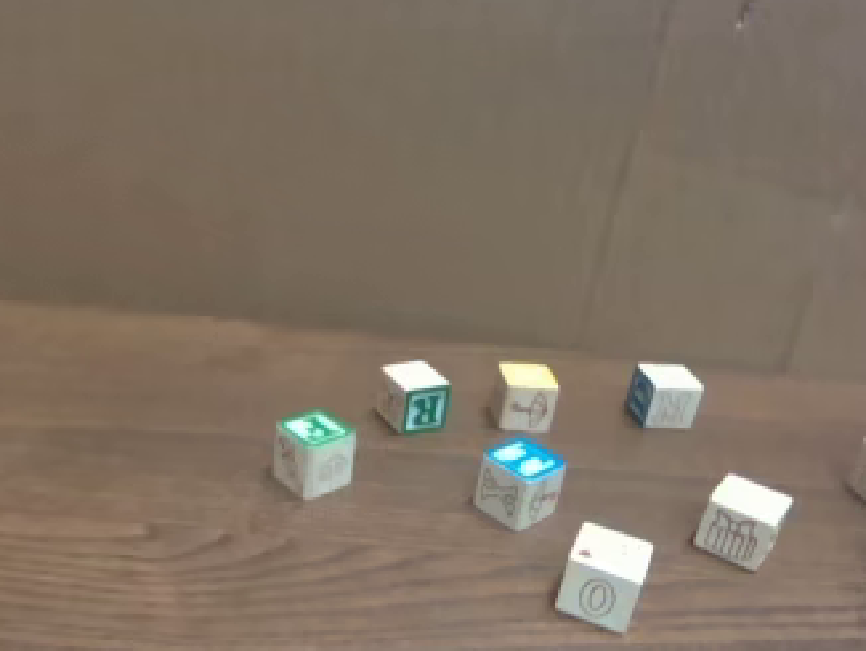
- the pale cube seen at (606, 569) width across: 1.1 inches.
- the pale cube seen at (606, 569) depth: 13.9 inches.
